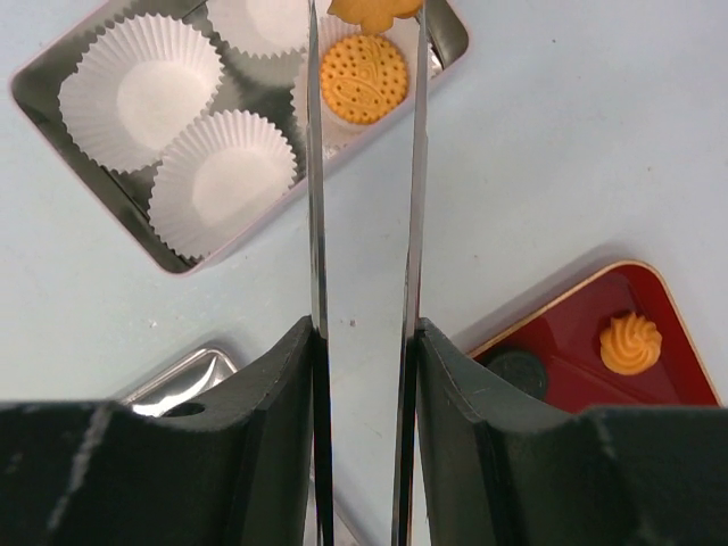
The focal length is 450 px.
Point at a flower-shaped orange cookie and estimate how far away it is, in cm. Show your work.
Pixel: (633, 340)
Edge pixels: (631, 313), (631, 374)
Apparent size = 374 - 313 = 61 px
Actual size: about 4.0 cm
Depth = focal length * actual size / apparent size = 450 * 4.0 / 61 = 29.5 cm
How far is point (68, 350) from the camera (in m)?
0.25
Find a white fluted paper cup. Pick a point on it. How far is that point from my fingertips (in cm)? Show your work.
Where the fingertips would meet: pixel (365, 326), depth: about 14.9 cm
White fluted paper cup: pixel (142, 82), depth: about 23.7 cm
Forward = object depth - fingertip depth = 23.7 - 14.9 = 8.8 cm
Right of the fingertips: about -12.1 cm
Down from the fingertips: about -12.1 cm
Total distance = sqrt(forward^2 + right^2 + down^2) = sqrt(8.8^2 + (-12.1)^2 + (-12.1)^2) = 19.2 cm
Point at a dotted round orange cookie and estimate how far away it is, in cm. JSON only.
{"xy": [365, 82], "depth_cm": 24.1}
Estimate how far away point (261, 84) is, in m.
0.24
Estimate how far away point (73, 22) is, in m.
0.23
